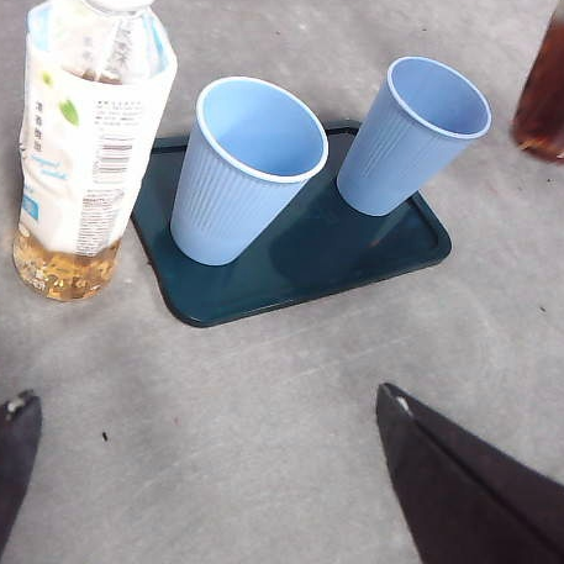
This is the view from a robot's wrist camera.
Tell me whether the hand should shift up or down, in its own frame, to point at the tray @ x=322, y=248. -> Down.
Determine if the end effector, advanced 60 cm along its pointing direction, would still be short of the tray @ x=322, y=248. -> No.
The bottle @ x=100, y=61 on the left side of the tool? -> Yes.
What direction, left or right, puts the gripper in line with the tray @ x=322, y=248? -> Right.
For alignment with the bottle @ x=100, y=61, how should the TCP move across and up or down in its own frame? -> Left by 4.5 cm, up by 7.0 cm.
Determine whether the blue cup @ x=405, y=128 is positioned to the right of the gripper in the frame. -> Yes.
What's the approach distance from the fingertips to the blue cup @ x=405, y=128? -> 29.9 cm.
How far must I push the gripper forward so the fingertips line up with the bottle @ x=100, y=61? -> 13.3 cm.
